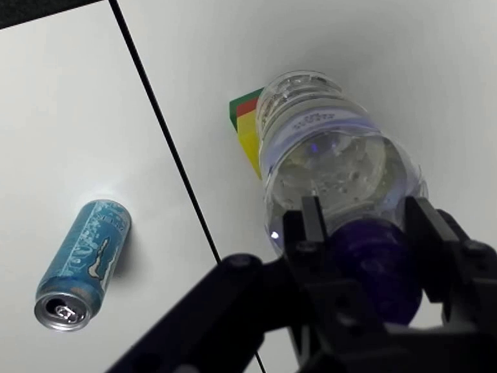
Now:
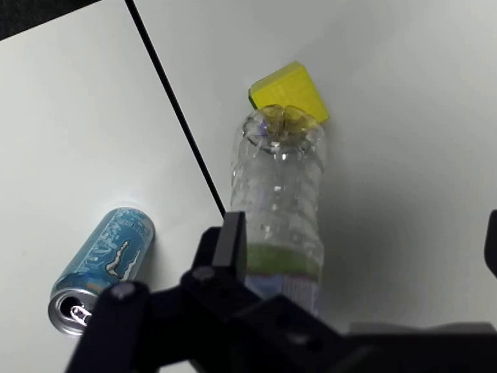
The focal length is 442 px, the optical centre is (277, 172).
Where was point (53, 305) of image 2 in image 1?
[39, 304]
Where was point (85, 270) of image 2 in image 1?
[69, 274]
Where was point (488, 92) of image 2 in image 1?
[451, 122]
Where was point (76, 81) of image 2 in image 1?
[59, 81]
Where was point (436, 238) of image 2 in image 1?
hidden
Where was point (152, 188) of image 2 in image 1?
[131, 184]
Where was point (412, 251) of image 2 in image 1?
hidden
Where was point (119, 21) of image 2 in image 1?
[106, 27]
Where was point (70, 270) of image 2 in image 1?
[53, 273]
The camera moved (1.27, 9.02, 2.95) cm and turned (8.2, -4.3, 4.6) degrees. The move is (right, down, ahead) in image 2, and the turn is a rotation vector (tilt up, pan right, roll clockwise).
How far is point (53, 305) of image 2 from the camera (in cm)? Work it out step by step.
Same point in image 1: (39, 304)
Lens distortion: small
With the camera's turn undone = (39, 304) rotated by (-8.2, 4.3, -4.6) degrees = (82, 388)
Parallax in y = 388 − 305 = 83 px
Pixels from centre = 388 − 172 = 216 px
Depth = (focal length × move down − pixels from centre × move ahead) ÷ parallax = (442 × 9.02 − 216 × 2.95) ÷ 83 = (3986.84 − 637.2) ÷ 83 = 3349.64 ÷ 83 = 40.4 cm
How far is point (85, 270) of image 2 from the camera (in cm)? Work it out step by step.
Same point in image 1: (69, 274)
Lens distortion: small
With the camera's turn undone = (69, 274) rotated by (-8.2, 4.3, -4.6) degrees = (111, 355)
Parallax in y = 355 − 270 = 85 px
Pixels from centre = 355 − 172 = 183 px
Depth = (focal length × move down − pixels from centre × move ahead) ÷ parallax = (442 × 9.02 − 183 × 2.95) ÷ 85 = (3986.84 − 539.85) ÷ 85 = 3446.99 ÷ 85 = 40.6 cm
